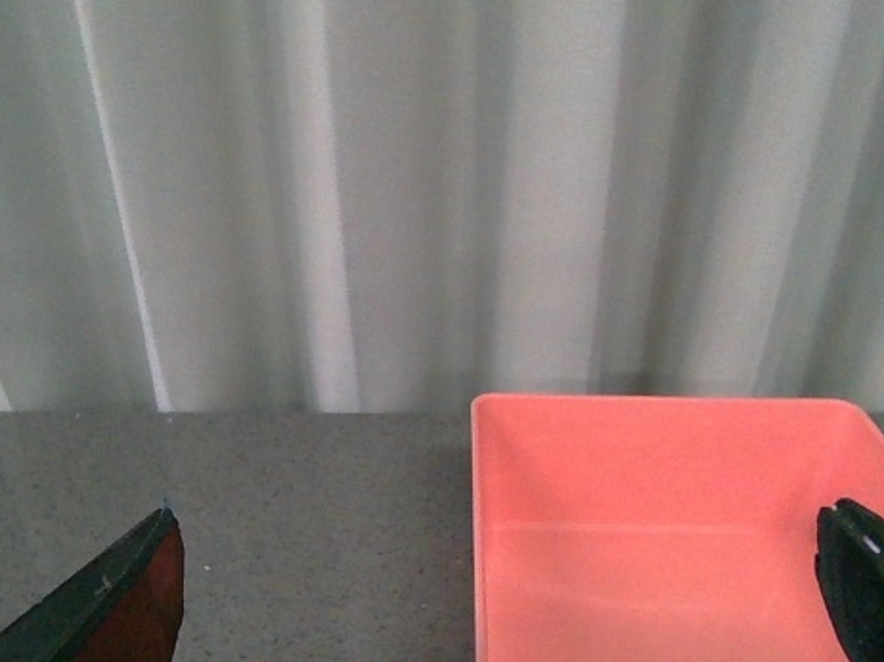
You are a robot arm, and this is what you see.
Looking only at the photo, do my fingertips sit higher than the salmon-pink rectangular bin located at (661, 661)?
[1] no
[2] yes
[2] yes
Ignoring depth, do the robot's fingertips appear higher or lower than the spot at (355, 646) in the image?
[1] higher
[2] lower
[1] higher
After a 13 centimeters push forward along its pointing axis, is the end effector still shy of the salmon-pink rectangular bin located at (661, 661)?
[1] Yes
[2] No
[1] Yes
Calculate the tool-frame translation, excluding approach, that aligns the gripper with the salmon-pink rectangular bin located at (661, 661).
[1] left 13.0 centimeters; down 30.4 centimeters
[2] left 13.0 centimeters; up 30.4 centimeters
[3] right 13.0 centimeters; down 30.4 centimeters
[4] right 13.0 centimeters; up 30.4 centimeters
[3] right 13.0 centimeters; down 30.4 centimeters
